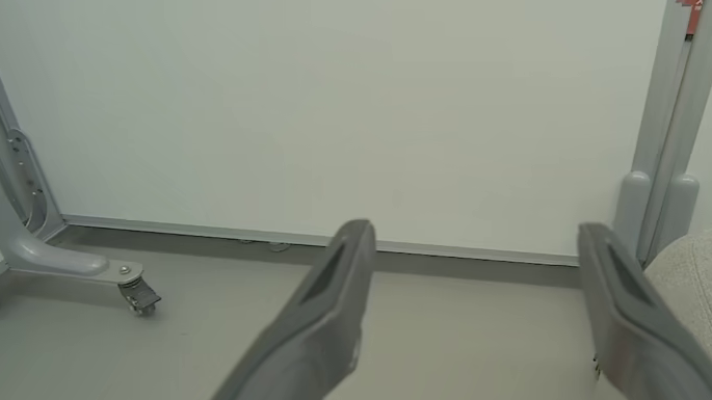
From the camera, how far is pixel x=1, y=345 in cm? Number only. 84.1
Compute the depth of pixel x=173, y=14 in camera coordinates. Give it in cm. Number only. 73.7
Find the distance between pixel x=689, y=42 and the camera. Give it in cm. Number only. 57.1
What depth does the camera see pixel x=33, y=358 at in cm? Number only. 81.1
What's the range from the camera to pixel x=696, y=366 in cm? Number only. 6.4
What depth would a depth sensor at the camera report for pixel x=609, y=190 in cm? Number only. 68.7
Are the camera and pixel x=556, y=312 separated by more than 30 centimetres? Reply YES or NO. YES
